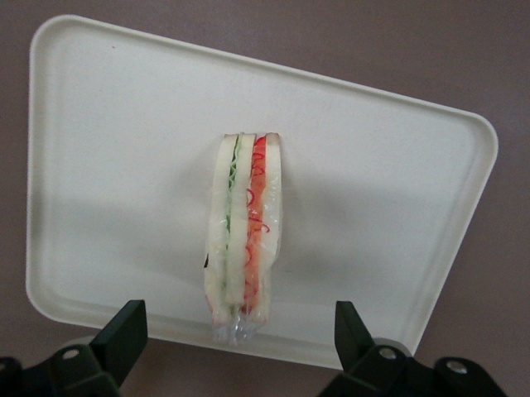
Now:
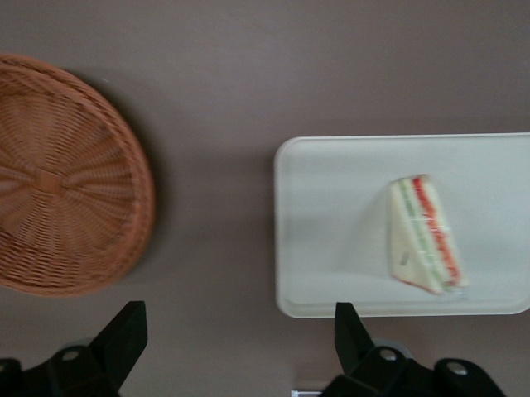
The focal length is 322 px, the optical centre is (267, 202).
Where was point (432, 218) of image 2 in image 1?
[257, 198]
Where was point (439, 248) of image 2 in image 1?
[247, 247]
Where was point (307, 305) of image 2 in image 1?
[79, 303]
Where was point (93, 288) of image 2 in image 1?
out of view
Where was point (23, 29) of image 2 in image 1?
out of view
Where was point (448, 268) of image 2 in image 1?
[245, 281]
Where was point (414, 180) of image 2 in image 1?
[258, 139]
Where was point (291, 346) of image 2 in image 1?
hidden
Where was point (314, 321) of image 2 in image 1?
[89, 330]
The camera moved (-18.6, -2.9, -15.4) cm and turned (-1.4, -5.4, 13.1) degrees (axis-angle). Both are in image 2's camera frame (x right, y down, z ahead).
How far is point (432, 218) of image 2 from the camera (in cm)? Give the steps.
Same point in image 1: (257, 198)
Lens distortion: small
Corrected for the turn = (257, 198) rotated by (1.4, 5.4, -13.1) degrees = (286, 189)
Parallax in x = 286 − 432 = -146 px
Pixels from centre = 286 − 267 = 19 px
Depth = (focal length × move right − pixels from centre × move ahead) ÷ parallax = (322 × (-18.6) − 19 × (-15.4)) ÷ (-146) = (-5989.2 − (-292.6)) ÷ (-146) = -5696.6 ÷ (-146) = 39.0 cm
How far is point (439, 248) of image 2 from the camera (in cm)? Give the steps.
Same point in image 1: (247, 247)
Lens distortion: small
Corrected for the turn = (247, 247) rotated by (1.4, 5.4, -13.1) degrees = (287, 239)
Parallax in x = 287 − 439 = -152 px
Pixels from centre = 287 − 267 = 20 px
Depth = (focal length × move right − pixels from centre × move ahead) ÷ parallax = (322 × (-18.6) − 20 × (-15.4)) ÷ (-152) = (-5989.2 − (-308)) ÷ (-152) = -5681.2 ÷ (-152) = 37.4 cm
